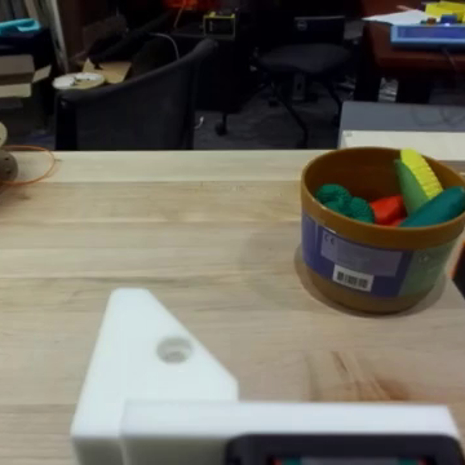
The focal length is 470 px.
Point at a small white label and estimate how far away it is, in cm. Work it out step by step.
Location: (357, 279)
Opposite edges: (333, 273), (370, 284)
Apparent size = √((370 − 333)² + (284 − 273)²) = 39 px
Real size ≈ 3.0 cm
Depth = focal length × real size ÷ apparent size = 470 × 3.0 ÷ 39 = 36.2 cm
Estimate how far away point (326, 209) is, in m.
0.362
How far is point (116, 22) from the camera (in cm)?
328.1
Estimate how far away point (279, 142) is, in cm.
263.7
